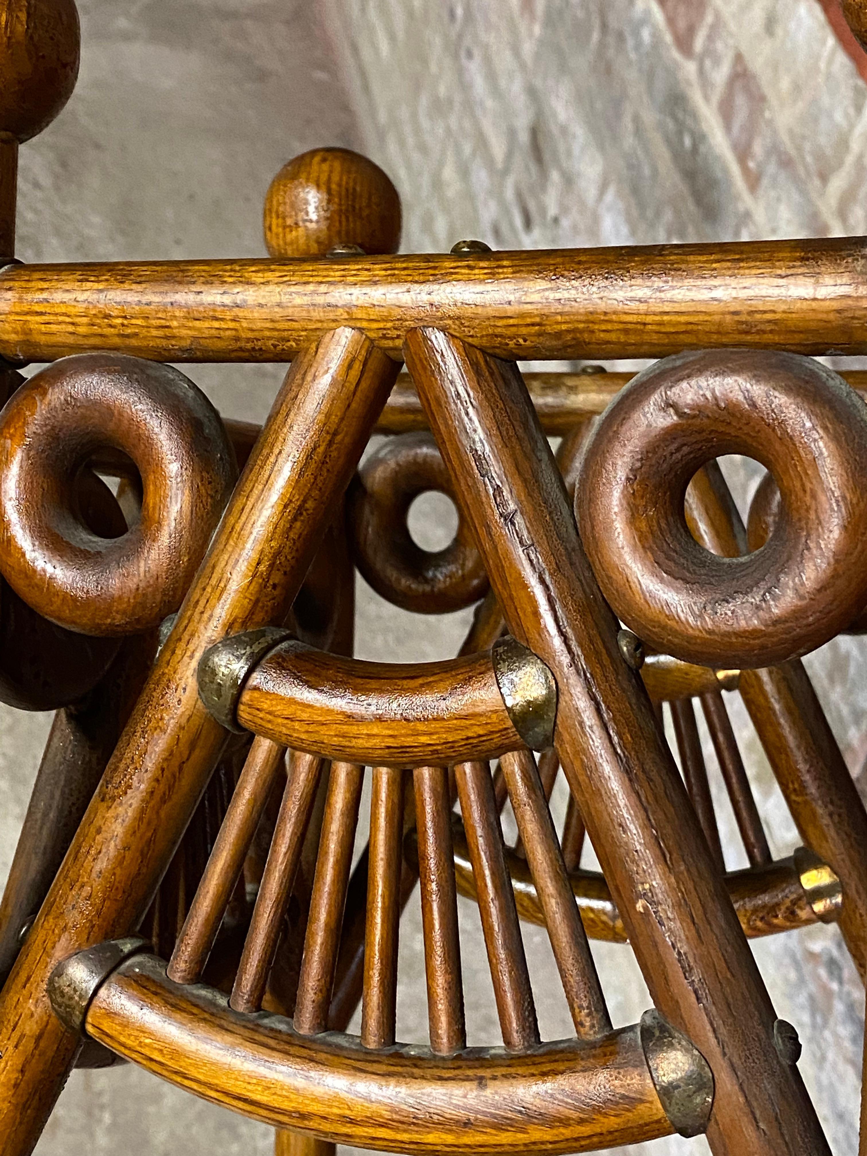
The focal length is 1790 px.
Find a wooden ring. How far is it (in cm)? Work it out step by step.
Pixel: (395, 539)
Edge pixels: (382, 446), (439, 613)
Span in pixels = √((439 - 382)² + (613 - 446)²) = 176 px
Real span ≈ 6.5 cm
Depth = focal length · real span / span in pixels = 1790 · 6.5 / 176 = 66.1 cm
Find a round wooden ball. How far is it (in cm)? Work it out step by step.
Pixel: (331, 206)
Edge pixels: (265, 208), (399, 202)
Span in pixels = √((399 - 265)² + (208 - 202)²) = 134 px
Real span ≈ 4.2 cm
Depth = focal length · real span / span in pixels = 1790 · 4.2 / 134 = 56.1 cm
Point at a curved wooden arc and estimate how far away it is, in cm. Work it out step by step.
Pixel: (601, 917)
Edge pixels: (410, 858), (813, 910)
Span in pixels = √((813 - 410)² + (910 - 858)²) = 406 px
Real span ≈ 14.0 cm
Depth = focal length · real span / span in pixels = 1790 · 14.0 / 406 = 61.7 cm
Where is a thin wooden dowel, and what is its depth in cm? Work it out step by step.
Pixel: (496, 906)
Edge pixels: (471, 763), (524, 1050)
Span in pixels = √((524 - 471)² + (1050 - 763)²) = 292 px
Real span ≈ 7.8 cm
Depth = focal length · real span / span in pixels = 1790 · 7.8 / 292 = 47.8 cm
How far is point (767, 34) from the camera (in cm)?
82.5
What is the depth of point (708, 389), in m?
0.439
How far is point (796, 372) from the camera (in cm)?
43.8
